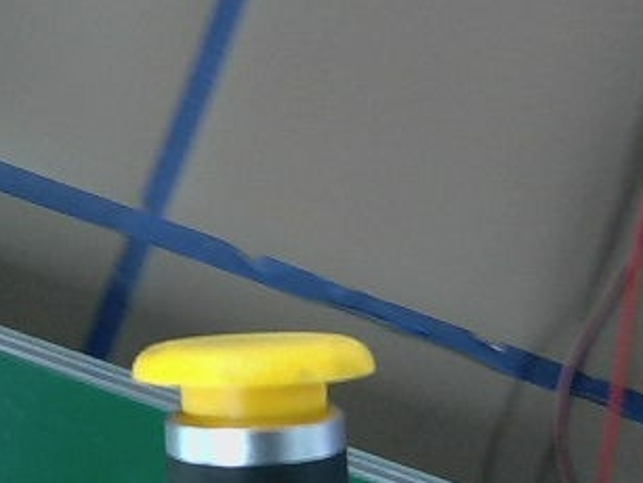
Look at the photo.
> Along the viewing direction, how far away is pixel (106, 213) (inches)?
I'd say 13.2in.
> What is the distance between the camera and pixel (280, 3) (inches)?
Roughly 13.3in.
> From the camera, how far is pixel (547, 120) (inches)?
Looks like 13.8in.
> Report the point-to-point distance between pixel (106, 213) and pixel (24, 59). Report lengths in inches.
Straight line: 2.4in.
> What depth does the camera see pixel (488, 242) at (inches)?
Pixel (488, 242) sits about 13.8in away.
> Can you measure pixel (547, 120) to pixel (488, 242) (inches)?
They're about 1.8in apart.
